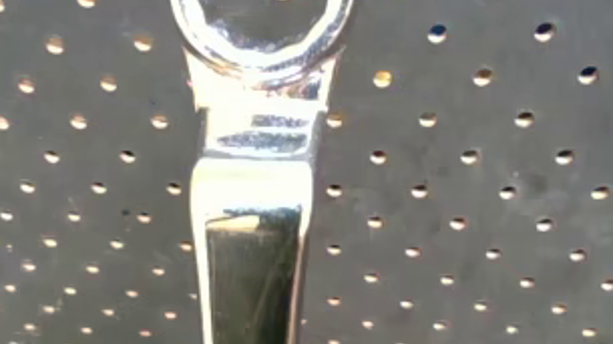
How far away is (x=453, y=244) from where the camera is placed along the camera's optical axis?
8.61 inches

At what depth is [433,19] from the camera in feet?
0.56

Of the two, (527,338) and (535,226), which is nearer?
(535,226)

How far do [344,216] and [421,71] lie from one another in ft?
0.18

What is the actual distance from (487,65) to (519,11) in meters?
0.01

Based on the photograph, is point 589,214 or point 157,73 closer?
point 157,73

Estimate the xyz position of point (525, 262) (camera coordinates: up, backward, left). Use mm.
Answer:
(-30, -221, -71)

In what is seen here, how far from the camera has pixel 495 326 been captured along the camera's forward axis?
24.3cm

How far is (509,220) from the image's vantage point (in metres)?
0.21

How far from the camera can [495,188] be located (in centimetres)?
20.3

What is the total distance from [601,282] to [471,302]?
1.65 inches

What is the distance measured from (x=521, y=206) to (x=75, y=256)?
0.507 feet

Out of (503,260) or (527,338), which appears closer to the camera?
(503,260)

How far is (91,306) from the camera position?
25.1 cm

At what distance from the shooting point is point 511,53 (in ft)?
0.58

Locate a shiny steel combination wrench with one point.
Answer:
(250, 280)

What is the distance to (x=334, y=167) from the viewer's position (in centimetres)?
20.2

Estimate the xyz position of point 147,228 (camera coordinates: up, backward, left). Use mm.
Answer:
(-20, -222, 56)
